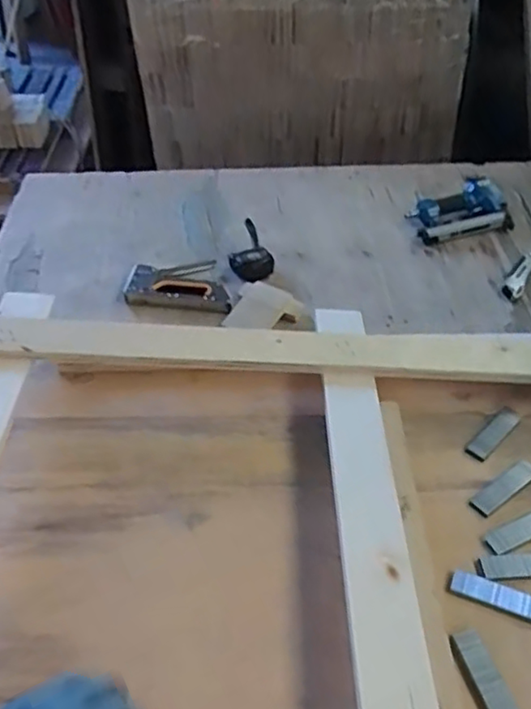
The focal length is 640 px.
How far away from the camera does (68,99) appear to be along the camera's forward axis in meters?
2.634

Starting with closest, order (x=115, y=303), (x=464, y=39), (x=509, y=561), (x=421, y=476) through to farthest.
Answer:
(x=509, y=561) < (x=421, y=476) < (x=115, y=303) < (x=464, y=39)

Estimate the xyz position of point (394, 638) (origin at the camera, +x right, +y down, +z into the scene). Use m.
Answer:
(0.126, 0.277, 0.582)

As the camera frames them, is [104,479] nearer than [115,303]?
Yes

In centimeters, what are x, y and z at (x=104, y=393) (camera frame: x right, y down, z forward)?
(-21.7, 6.3, 89.6)

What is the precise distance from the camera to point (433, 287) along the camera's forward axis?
1.104 m

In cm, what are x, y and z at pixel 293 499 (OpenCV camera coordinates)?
(3.7, 18.1, 75.4)

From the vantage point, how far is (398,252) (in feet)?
3.866

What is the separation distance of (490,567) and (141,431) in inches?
18.38

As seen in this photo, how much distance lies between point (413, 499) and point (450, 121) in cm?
175.0

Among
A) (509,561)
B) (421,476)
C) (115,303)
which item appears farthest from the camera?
(115,303)

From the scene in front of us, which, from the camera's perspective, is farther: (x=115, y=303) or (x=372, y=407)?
(x=115, y=303)

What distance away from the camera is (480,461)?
0.802 metres

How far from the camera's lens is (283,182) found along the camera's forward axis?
4.593 ft

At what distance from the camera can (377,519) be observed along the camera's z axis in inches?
26.76

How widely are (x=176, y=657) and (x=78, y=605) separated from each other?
0.398 feet

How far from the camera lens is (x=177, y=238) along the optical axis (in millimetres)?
1250

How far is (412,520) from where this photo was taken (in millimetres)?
722

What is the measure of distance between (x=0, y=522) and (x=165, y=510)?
0.188 meters

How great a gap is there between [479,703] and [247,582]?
263 mm

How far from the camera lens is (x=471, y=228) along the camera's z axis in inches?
48.20

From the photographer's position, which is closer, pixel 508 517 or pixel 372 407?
pixel 508 517

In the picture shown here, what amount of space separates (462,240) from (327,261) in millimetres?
260
